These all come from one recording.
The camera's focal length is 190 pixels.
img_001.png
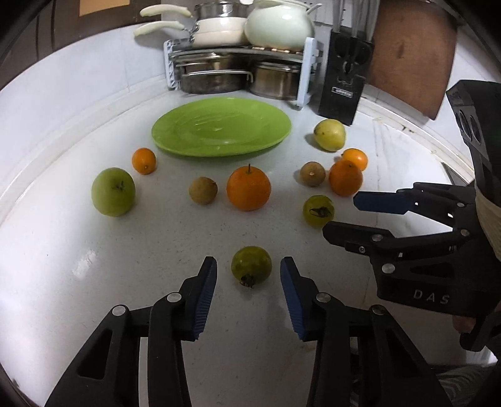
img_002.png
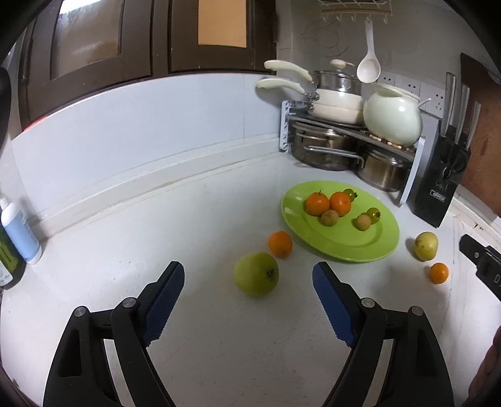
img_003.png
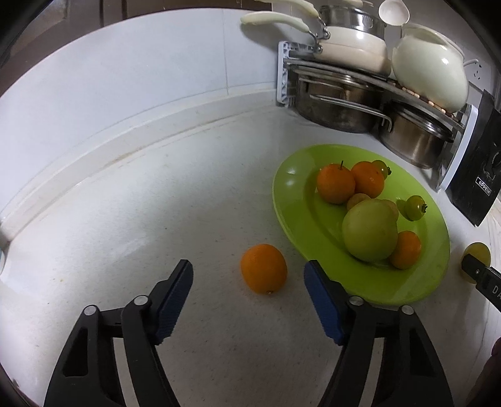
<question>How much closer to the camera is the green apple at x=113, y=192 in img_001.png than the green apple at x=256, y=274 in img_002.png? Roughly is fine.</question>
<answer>0.04 metres</answer>
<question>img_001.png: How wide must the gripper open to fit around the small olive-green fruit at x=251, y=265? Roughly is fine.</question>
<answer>~0.03 metres</answer>
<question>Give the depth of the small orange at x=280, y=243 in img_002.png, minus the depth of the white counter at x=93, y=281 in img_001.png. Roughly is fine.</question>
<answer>0.12 metres</answer>
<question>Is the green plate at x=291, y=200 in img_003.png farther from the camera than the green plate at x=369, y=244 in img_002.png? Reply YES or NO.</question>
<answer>NO</answer>
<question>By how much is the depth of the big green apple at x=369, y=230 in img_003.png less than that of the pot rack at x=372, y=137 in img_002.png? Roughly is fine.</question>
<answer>0.23 metres</answer>
